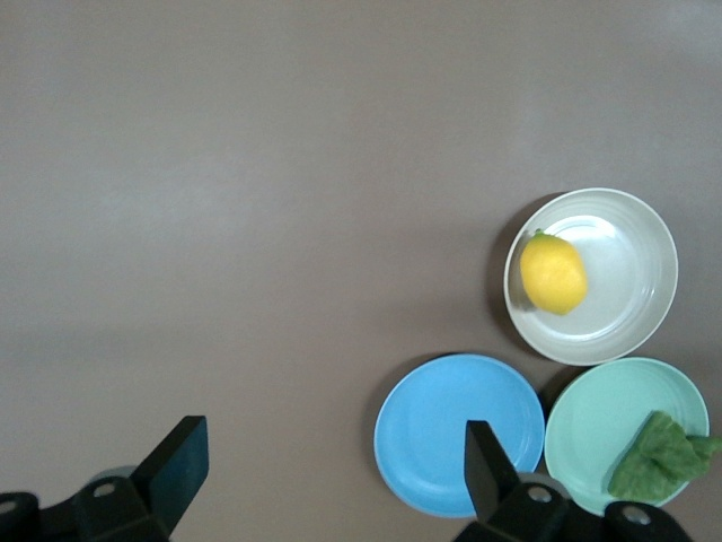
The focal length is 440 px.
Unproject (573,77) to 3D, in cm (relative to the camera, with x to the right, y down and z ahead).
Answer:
(22.9, -21.8, 47.6)

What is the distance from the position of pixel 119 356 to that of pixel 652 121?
0.659 m

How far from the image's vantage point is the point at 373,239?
0.491 metres

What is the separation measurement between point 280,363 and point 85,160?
0.305m

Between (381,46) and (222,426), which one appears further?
(222,426)

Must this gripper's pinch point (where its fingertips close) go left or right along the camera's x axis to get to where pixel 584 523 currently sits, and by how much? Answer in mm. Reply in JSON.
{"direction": "right", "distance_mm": 62}

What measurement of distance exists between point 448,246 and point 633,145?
0.237 metres

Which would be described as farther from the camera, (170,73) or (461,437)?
(461,437)

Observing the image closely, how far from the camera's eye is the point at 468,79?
0.472 meters

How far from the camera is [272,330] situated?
500 millimetres

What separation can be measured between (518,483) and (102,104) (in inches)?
20.74

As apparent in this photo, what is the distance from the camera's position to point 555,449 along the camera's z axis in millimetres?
515

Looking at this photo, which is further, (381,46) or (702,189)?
(702,189)

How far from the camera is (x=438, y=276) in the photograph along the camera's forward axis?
0.499 metres

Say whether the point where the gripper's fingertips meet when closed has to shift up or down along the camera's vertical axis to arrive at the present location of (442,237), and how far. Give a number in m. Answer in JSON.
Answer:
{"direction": "up", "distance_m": 0.105}

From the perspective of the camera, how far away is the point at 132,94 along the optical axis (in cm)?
46.0

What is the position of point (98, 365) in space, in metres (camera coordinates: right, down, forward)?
(-0.305, 0.102, 0.497)

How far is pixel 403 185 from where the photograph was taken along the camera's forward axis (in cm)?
48.4

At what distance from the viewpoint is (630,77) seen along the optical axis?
18.82 inches

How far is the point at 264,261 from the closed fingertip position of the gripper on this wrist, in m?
0.349

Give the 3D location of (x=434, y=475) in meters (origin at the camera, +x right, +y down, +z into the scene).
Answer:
(0.085, 0.241, 0.525)

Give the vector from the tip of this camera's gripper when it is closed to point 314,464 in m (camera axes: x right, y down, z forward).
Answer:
(-0.050, 0.165, 0.360)

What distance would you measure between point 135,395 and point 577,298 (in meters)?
0.499

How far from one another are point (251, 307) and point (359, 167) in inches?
7.80

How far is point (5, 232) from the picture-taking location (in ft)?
1.553
